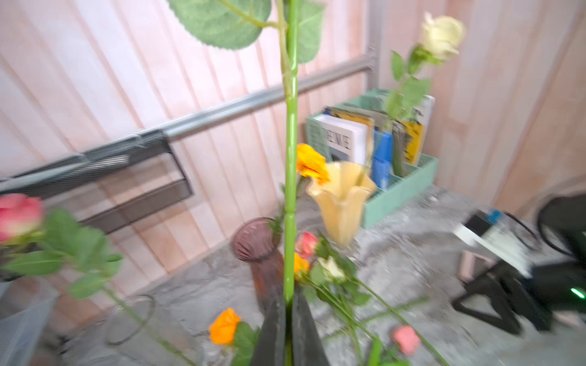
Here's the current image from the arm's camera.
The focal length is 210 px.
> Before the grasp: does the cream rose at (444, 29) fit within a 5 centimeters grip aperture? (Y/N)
N
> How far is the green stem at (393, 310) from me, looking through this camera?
approx. 42.0 centimeters
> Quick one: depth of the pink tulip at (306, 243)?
approx. 53.8 centimeters
